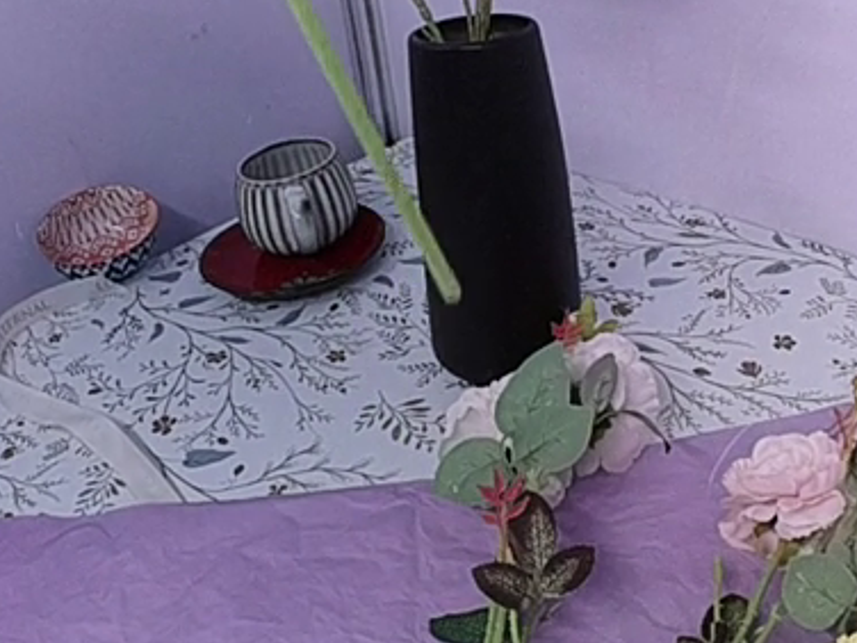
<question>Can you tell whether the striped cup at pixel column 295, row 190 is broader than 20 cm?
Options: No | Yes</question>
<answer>No</answer>
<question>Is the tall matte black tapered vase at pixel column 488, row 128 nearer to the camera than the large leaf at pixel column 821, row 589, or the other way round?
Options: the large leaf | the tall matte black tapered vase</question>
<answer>the large leaf</answer>
